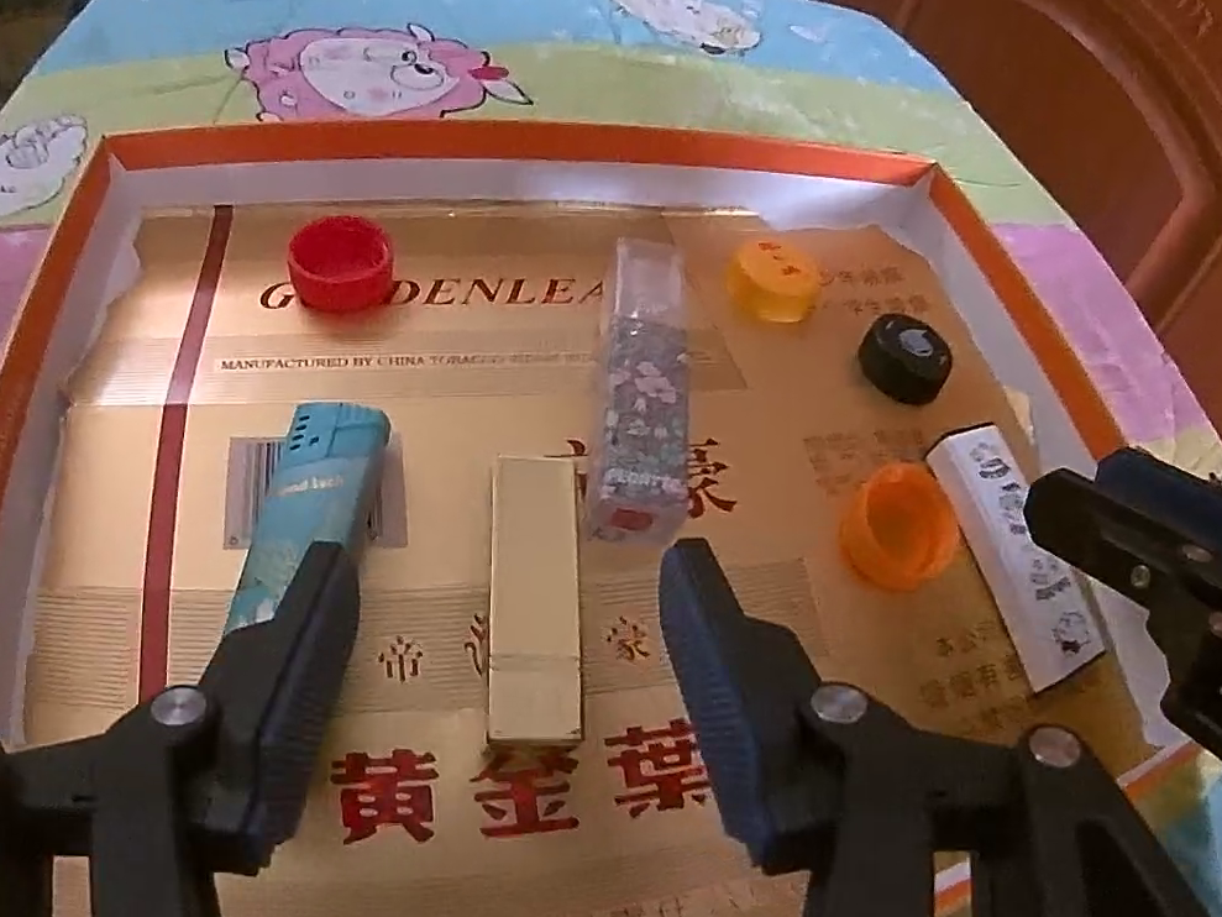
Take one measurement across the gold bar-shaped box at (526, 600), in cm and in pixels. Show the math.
Physical size: about 1.7 cm
Edge pixels: (491, 600), (577, 600)
Size in the image = 577 - 491 = 86 px
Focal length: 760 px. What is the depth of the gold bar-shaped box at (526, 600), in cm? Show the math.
Distance = focal length * physical size / size in the image = 760 * 1.7 / 86 = 15.0 cm
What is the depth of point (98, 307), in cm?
19.6
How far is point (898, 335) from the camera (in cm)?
20.9
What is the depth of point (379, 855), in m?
0.120
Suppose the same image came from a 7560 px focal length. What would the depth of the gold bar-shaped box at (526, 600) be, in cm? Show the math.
Distance = focal length * physical size / size in the image = 7560 * 1.7 / 86 = 149.4 cm
